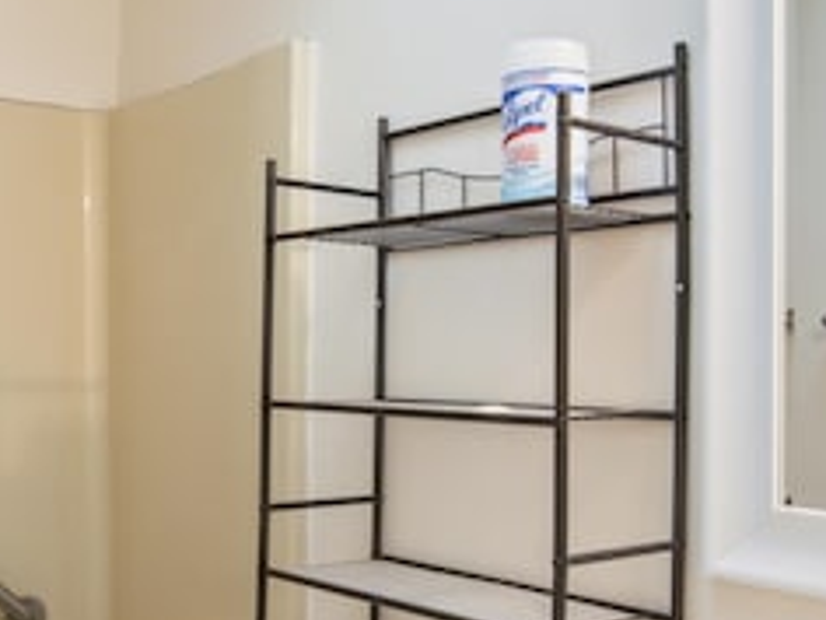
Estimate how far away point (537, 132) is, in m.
1.23
